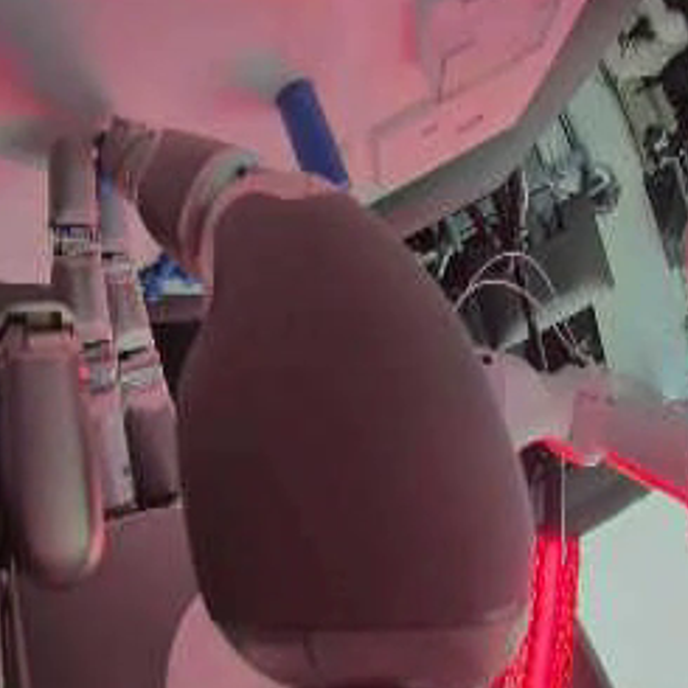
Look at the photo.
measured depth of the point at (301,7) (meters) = 0.109
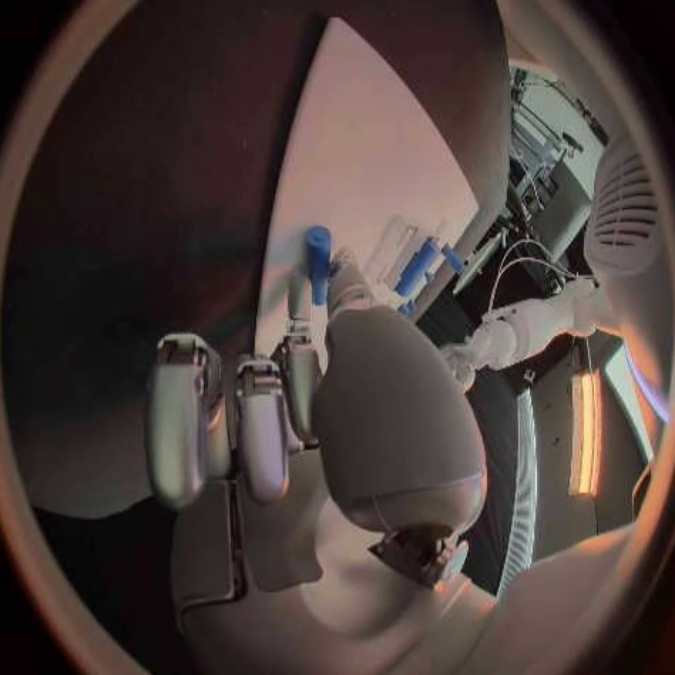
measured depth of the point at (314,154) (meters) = 0.072
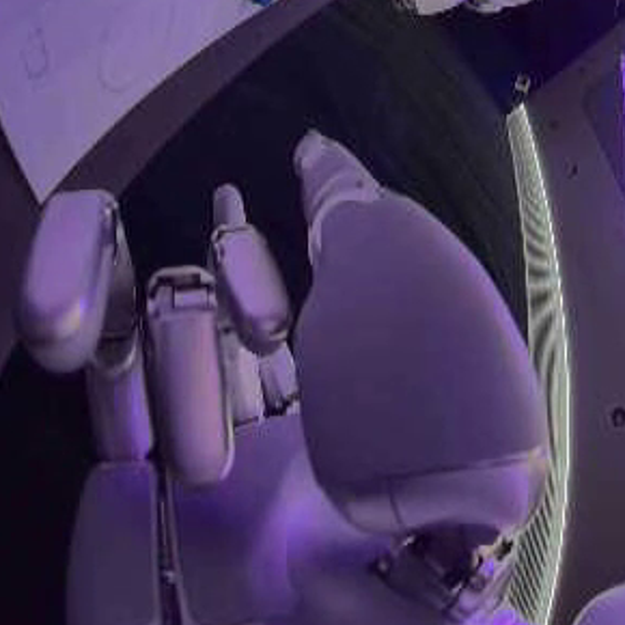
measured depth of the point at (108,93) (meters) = 0.133
